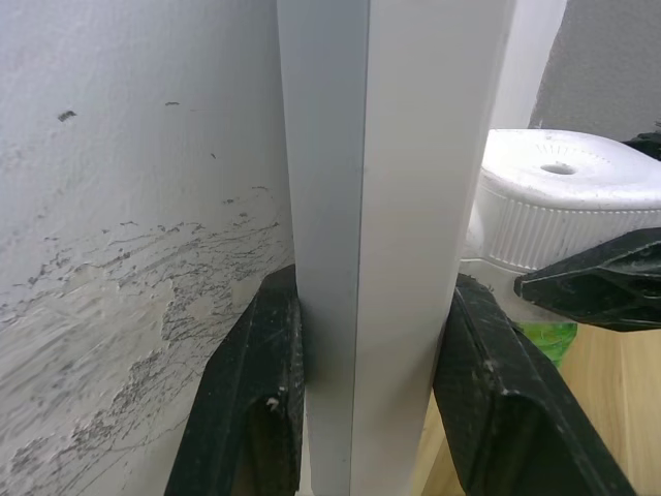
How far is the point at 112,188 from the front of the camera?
0.08 metres

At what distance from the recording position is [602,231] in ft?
0.32

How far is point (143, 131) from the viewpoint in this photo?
3.18 inches

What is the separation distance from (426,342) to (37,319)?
7.3 cm

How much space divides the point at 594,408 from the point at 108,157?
45.6cm

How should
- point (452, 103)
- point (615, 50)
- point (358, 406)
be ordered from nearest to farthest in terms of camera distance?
point (452, 103) < point (358, 406) < point (615, 50)

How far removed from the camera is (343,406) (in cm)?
8.1

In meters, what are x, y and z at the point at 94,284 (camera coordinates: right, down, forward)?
(-0.048, 0.008, 0.085)

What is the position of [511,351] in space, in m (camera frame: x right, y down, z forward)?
(0.029, 0.016, 0.062)

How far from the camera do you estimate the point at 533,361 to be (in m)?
0.06

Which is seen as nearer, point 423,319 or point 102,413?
point 423,319

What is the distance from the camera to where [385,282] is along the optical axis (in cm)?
6.5

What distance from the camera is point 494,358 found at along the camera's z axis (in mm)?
61

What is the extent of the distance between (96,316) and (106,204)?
0.03 m

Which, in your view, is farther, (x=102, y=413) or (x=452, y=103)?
(x=102, y=413)

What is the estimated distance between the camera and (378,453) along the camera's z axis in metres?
0.09

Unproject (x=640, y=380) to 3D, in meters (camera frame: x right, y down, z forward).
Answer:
(0.322, 0.138, 0.407)

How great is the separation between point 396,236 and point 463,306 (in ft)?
0.07

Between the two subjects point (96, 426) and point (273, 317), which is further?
point (96, 426)

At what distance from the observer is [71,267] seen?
79 mm

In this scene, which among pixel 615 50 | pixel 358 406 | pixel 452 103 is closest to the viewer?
pixel 452 103

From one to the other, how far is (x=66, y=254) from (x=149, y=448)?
68 millimetres
